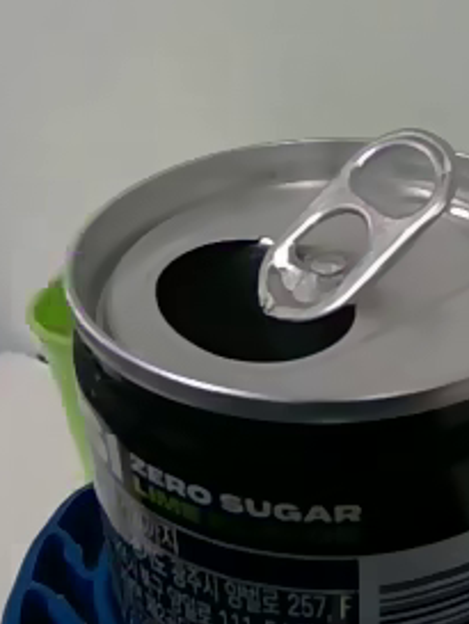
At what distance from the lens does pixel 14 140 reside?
808mm

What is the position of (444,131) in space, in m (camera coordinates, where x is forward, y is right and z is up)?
(0.452, 0.109, 0.094)

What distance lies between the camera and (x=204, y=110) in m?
0.59

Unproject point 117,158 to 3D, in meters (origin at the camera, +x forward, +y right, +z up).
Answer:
(0.696, -0.089, 0.119)

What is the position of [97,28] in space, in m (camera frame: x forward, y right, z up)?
(0.643, -0.099, 0.206)

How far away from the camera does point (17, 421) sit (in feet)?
2.88

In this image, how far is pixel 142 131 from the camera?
655 millimetres

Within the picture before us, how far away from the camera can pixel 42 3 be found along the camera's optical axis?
2.237 feet

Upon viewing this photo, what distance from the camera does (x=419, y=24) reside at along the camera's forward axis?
0.43 metres

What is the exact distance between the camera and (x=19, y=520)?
71.9 cm

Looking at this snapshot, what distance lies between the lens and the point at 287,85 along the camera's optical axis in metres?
0.52

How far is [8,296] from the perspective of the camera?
0.96 m

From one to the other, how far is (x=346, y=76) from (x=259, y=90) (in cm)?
7.4
